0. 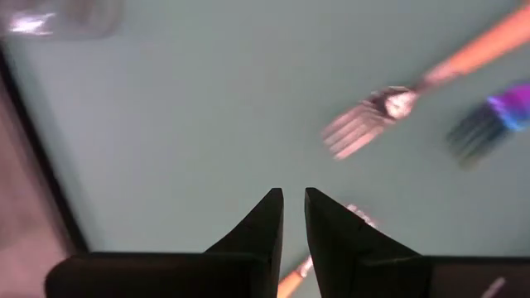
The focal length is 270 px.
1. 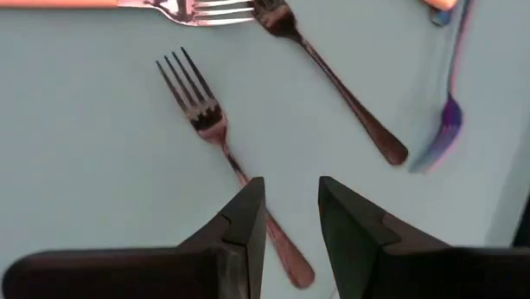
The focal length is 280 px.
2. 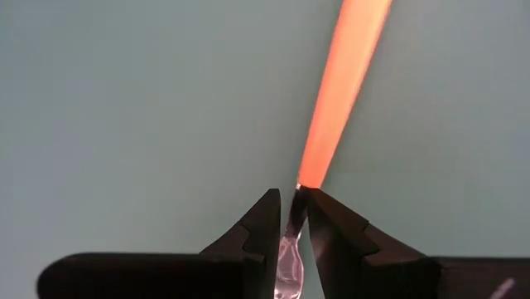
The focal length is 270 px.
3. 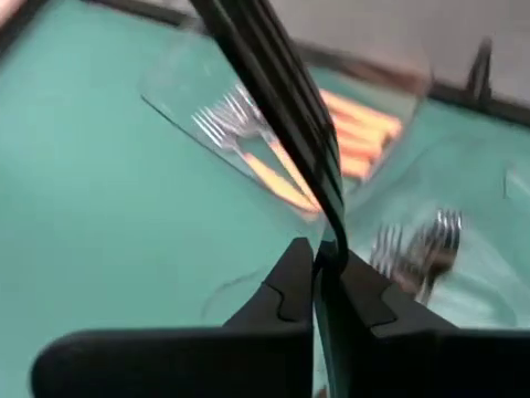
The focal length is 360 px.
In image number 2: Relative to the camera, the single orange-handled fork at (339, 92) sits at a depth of 113 millimeters.
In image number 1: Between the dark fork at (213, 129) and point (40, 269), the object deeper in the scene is the dark fork at (213, 129).
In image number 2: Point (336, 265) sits 73 millimeters from the camera.
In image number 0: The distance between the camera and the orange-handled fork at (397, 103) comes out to 185 millimeters.
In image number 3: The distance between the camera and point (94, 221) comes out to 463 millimeters.
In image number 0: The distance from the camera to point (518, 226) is 188 millimeters.
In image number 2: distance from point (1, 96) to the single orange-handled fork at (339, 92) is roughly 191 millimeters
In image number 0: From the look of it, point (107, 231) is 315 millimeters from the camera.
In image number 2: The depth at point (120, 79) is 144 millimeters.
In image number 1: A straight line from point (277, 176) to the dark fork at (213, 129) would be 62 millimeters long.
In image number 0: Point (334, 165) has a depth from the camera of 214 millimeters.
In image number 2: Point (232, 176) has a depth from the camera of 130 millimeters.
